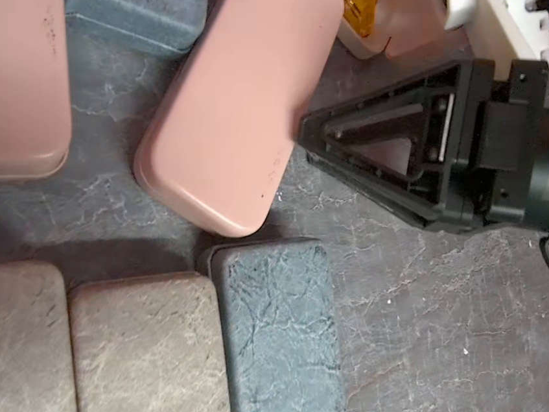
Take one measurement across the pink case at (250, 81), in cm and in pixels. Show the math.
Real size: about 6.7 cm
Endpoints: (193, 51), (304, 109)
Size in pixels = sqrt((304 - 193)^2 + (109 - 51)^2) = 125 px
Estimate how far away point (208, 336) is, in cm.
19.7
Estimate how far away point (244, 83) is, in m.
0.222
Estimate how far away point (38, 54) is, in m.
0.172
